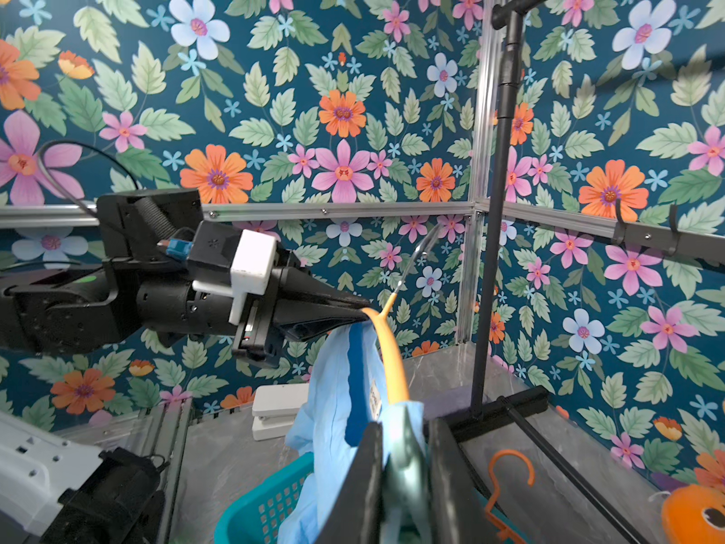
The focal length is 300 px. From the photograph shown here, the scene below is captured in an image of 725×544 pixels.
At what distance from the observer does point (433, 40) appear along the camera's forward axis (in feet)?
2.227

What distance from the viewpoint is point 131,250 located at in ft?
0.926

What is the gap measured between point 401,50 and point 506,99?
353 millimetres

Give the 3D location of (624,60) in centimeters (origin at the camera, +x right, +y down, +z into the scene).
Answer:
(43.1, -32.6, 44.6)

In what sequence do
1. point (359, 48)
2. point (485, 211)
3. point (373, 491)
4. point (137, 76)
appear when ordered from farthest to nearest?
point (485, 211), point (359, 48), point (137, 76), point (373, 491)

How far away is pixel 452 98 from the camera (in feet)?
2.406

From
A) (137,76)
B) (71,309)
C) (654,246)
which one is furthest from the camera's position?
(137,76)

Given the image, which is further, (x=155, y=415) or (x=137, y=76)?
(x=155, y=415)

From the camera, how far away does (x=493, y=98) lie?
28.92 inches

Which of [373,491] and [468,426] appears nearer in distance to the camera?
[373,491]

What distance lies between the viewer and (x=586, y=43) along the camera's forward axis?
0.503 meters

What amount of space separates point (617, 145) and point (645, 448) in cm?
49.1

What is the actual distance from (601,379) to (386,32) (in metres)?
0.795

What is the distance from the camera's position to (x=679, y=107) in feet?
1.260

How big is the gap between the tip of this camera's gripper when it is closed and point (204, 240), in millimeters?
162

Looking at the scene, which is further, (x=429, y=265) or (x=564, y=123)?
(x=429, y=265)

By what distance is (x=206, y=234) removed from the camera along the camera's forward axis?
0.200 meters

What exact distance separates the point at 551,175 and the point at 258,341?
0.636 metres

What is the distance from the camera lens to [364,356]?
268mm

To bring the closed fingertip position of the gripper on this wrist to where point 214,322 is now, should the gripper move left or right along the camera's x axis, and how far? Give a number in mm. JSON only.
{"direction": "left", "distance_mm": 141}

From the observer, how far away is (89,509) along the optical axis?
37.4cm

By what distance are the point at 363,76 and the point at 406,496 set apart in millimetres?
732

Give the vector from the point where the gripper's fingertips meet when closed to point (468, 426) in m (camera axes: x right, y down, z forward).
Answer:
(0.195, 0.228, 0.478)

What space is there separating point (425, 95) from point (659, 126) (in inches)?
18.22

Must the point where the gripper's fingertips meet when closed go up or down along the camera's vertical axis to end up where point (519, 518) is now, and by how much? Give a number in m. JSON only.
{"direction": "down", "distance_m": 0.301}

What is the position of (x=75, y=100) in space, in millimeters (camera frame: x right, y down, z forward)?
(-443, -250, 531)

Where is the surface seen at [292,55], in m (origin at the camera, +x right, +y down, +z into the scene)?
(-0.130, -0.392, 0.604)
